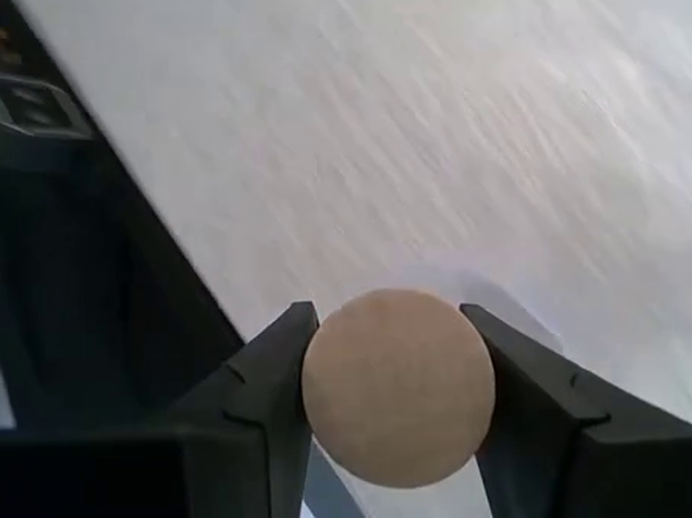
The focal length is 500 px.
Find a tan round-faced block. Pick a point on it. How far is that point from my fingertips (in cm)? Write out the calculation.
Where the fingertips would meet: pixel (388, 324), depth ≈ 10.9 cm
Tan round-faced block: pixel (397, 378), depth ≈ 7.5 cm
Forward = object depth - fingertip depth = 7.5 - 10.9 = -3.4 cm
Right of the fingertips ≈ -0.2 cm
Down from the fingertips ≈ 0.3 cm
Total distance = √(forward² + right² + down²) = √((-3.4)² + (-0.2)² + 0.3²) = 3.4 cm
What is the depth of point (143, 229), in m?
0.285
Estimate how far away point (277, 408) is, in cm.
6.4
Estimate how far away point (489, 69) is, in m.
0.198
